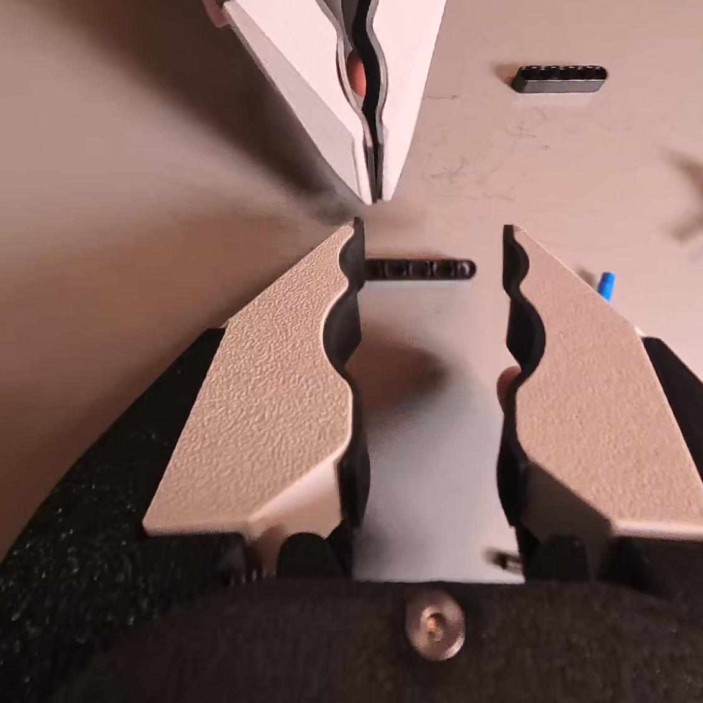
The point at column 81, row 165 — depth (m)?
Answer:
Roughly 0.177 meters.
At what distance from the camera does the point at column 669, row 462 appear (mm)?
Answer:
Roughly 66 millimeters.
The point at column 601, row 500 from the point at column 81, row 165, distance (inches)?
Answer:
Roughly 7.2 inches.
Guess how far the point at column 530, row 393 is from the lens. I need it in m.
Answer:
Roughly 0.079 meters.
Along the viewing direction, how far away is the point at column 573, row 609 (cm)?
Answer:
Roughly 5.2 centimeters.
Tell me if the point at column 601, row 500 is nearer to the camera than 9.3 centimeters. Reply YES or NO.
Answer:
YES.
